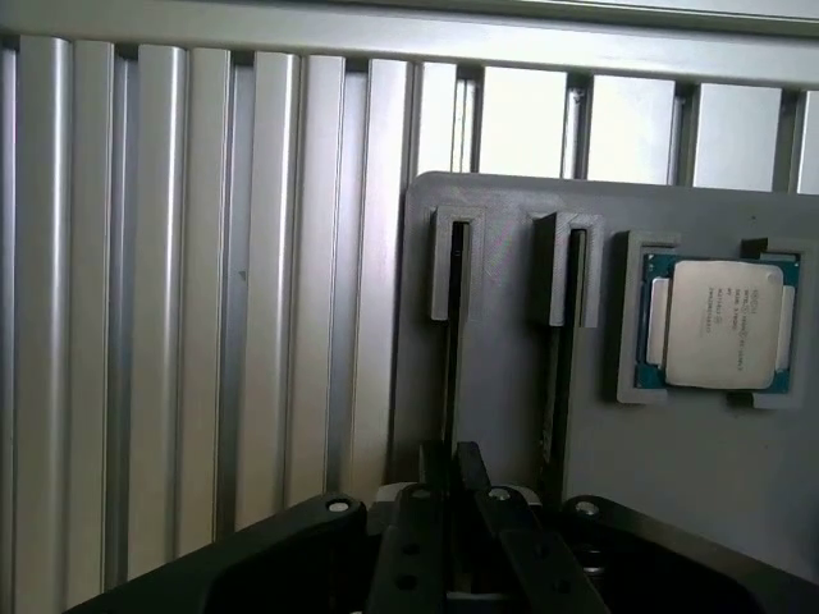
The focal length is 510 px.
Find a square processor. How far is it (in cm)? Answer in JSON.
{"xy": [718, 316], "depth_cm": 16.4}
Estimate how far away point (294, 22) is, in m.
0.176
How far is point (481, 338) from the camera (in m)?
0.177
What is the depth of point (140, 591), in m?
0.074
